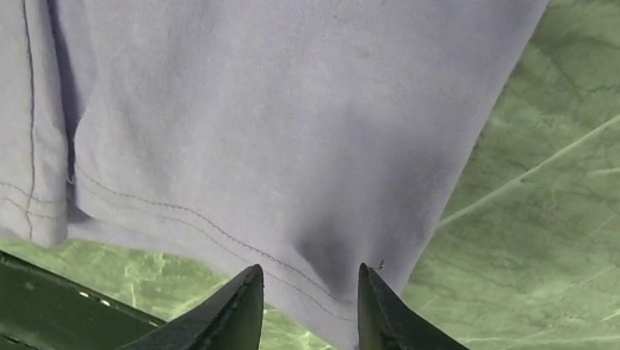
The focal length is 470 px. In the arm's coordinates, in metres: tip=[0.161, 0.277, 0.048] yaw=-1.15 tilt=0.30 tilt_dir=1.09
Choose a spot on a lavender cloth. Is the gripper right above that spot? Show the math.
Lavender cloth: at (274, 103)
Where the gripper would land: (328, 221)
Gap right in the picture ~ -0.018 m
Gap up in the picture ~ 0.042 m
Picture right, in the arm's axes = (cos(yaw), sin(yaw)) = (cos(-1.15), sin(-1.15)) = (0.408, -0.913)
Picture up, in the arm's axes = (-sin(yaw), cos(yaw)) = (0.913, 0.408)
Move = gap right * picture right + gap up * picture up = -0.018 * (0.408, -0.913) + 0.042 * (0.913, 0.408) = (0.031, 0.034) m
New position = tip + move = (0.161, 0.277) + (0.031, 0.034) = (0.192, 0.311) m
Length of the move = sqrt(0.031**2 + 0.034**2) = 0.046 m
Lined up (within 0.02 m)? 0.046 >= 0.02, so no
